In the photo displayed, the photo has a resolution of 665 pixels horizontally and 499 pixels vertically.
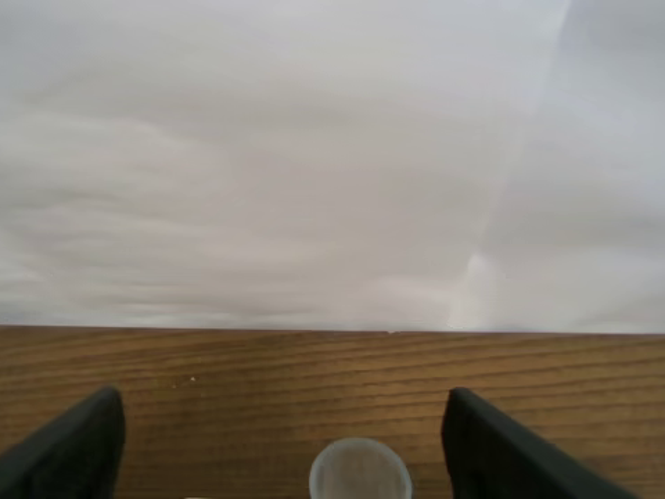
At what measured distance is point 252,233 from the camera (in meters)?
0.226

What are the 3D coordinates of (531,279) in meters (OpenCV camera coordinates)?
(0.108, 0.016, 0.261)

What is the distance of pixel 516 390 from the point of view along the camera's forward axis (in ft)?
0.861

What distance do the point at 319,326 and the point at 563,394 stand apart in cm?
14.0

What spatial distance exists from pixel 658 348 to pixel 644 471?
0.094 metres

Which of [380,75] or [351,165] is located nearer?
[380,75]

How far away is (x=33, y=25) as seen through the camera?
154 millimetres

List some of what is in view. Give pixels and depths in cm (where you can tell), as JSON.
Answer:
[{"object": "tube", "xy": [359, 470]}, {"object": "white wall", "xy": [261, 153], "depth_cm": 19.5}]

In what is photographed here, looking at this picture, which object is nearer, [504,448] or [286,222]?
[504,448]

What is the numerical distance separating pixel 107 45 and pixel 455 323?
0.769 feet

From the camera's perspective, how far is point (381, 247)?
9.37 inches

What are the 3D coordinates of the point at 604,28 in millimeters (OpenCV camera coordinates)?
(99, -81, 176)

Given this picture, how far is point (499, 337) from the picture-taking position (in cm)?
29.3

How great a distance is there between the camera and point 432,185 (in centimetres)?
21.3

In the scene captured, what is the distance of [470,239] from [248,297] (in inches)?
4.92

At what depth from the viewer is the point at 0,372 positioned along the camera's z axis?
238 millimetres

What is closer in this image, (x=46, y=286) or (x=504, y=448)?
(x=504, y=448)

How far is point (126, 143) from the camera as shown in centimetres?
18.7
